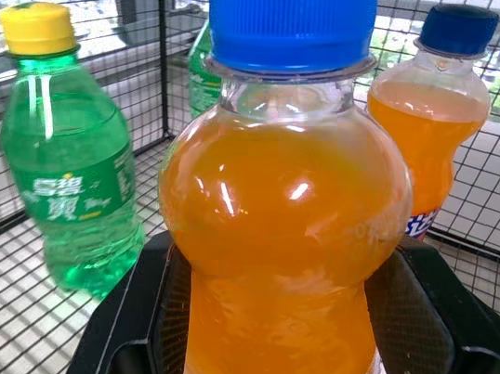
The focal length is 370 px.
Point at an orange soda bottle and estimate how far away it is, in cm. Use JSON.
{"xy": [285, 262], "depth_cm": 6.8}
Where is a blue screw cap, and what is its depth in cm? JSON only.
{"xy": [291, 28], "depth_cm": 5.8}
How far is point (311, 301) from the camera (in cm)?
7.6
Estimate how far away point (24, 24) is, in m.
0.154
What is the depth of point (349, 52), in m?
0.062
